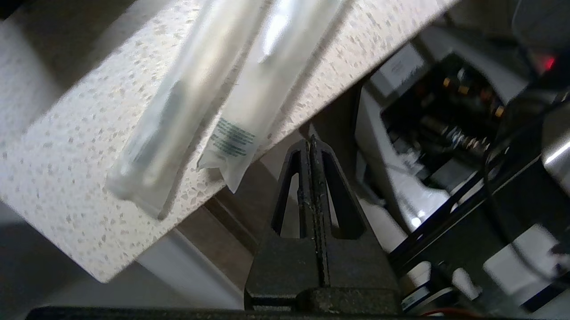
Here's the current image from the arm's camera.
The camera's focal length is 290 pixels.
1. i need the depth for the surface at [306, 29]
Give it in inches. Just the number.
6.9
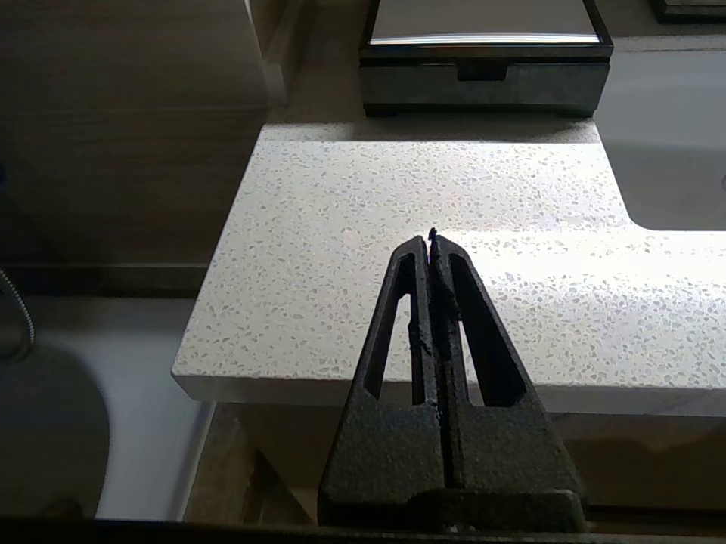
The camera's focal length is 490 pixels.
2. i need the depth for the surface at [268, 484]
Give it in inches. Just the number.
20.8
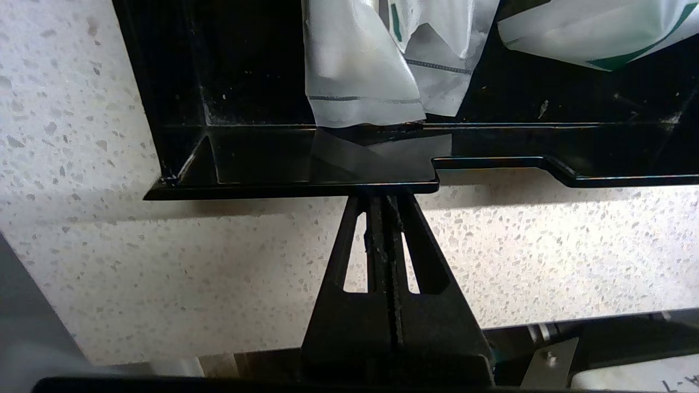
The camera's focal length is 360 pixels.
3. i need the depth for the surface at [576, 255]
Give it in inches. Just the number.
8.5
